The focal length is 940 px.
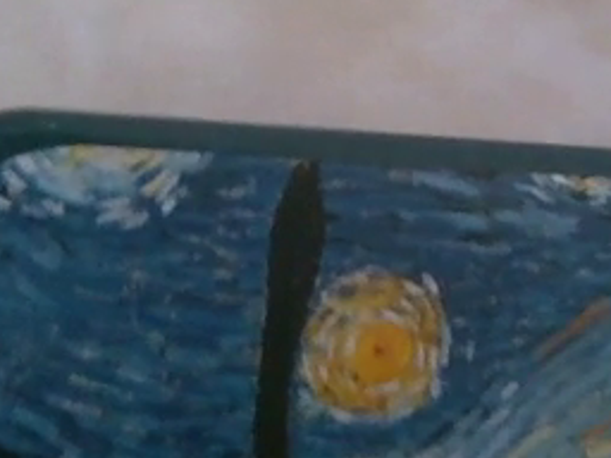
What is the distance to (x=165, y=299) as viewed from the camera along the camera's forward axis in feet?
0.23

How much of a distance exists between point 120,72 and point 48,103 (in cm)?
1.2

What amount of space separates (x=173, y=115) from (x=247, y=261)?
8.1cm

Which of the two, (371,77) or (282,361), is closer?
(282,361)

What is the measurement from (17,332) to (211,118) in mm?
87

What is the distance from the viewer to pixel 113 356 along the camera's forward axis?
2.67 inches

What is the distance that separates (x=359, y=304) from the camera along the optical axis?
0.07 metres

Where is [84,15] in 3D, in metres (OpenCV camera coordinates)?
(-0.033, -0.032, 0.141)

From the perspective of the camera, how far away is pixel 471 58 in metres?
0.17

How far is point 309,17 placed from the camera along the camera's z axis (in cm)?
15.4

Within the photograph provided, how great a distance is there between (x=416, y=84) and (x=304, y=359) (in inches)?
3.85

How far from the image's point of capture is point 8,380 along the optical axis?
0.216 feet

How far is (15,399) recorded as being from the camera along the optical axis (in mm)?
66

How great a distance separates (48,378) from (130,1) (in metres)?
0.09

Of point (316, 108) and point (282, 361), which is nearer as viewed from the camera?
point (282, 361)

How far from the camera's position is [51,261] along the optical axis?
6.6 centimetres

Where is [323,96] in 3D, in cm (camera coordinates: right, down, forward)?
(0.3, -2.2, 15.6)

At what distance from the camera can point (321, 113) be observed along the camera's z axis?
0.511 feet

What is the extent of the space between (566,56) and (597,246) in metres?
0.10

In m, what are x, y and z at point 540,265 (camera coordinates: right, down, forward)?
(0.020, 0.003, 0.079)
